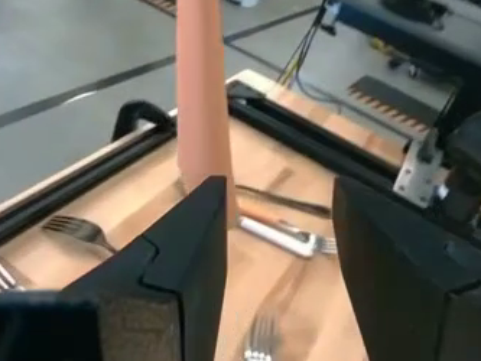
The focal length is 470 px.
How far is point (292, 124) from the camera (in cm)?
73.8
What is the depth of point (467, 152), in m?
0.565
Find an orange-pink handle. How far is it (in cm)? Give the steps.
Location: (201, 38)
Edge pixels: (175, 71), (223, 67)
Span in pixels = sqrt((223 - 175)**2 + (71 - 67)**2) = 48 px
Physical span ~ 1.5 cm
Depth = focal length * physical span / span in pixels = 470 * 1.5 / 48 = 14.7 cm
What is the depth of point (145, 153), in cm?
57.2
